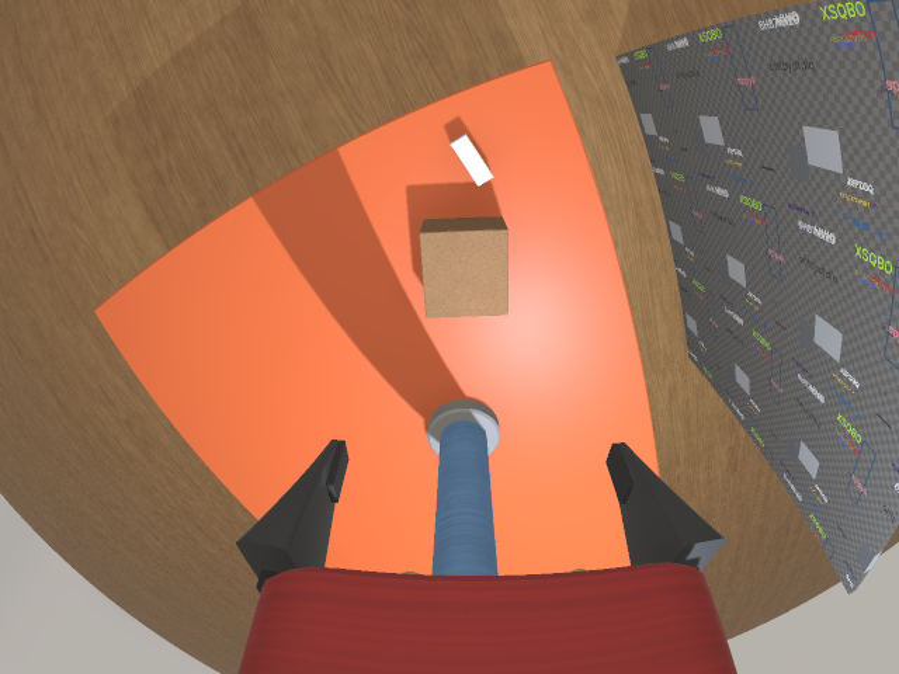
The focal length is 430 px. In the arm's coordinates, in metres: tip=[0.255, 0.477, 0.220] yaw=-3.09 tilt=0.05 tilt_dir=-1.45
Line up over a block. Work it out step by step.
Block: pixel (471, 159)
Going straight down, the gripper lands at: (466, 236)
Error right in the picture ≈ 0.003 m
Error up in the picture ≈ 0.065 m
Picture right, in the arm's axes = (cos(yaw), sin(yaw)) = (cos(-3.09), sin(-3.09)) = (-0.999, -0.052)
Picture up, in the arm's axes = (-sin(yaw), cos(yaw)) = (0.052, -0.999)
Move = error right × picture right + error up × picture up = 0.003 × (-0.999, -0.052) + 0.065 × (0.052, -0.999) = (0.000, -0.065) m
New position = tip + move = (0.255, 0.477) + (0.000, -0.065) = (0.255, 0.412) m
Distance to move = √(0.000² + (-0.065)²) = 0.065 m
Lined up to begin with (within 0.02 m)? 0.065 ≥ 0.02, so no
